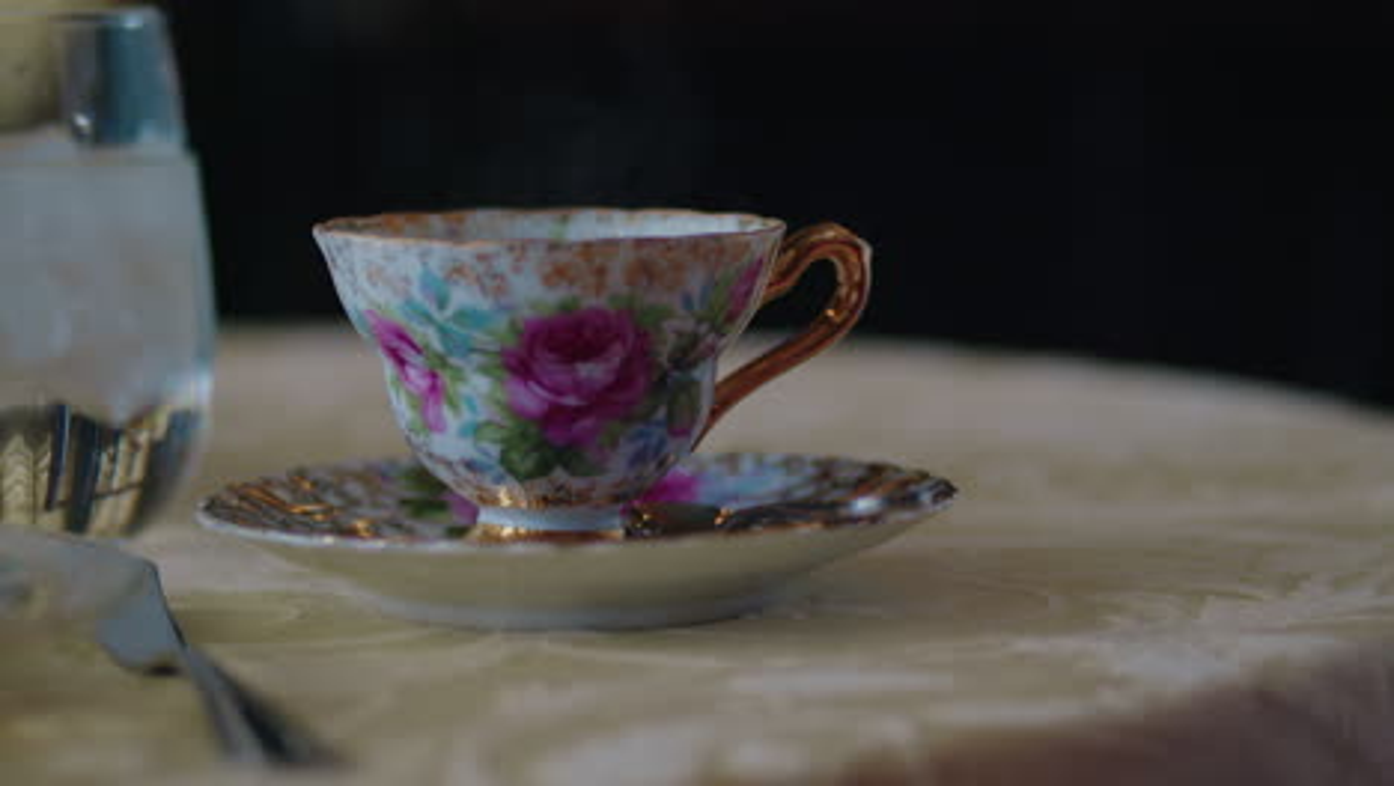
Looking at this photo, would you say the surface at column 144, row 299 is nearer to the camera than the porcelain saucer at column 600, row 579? no
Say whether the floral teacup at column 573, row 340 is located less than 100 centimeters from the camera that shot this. yes
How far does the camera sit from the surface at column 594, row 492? about 57.0 centimeters
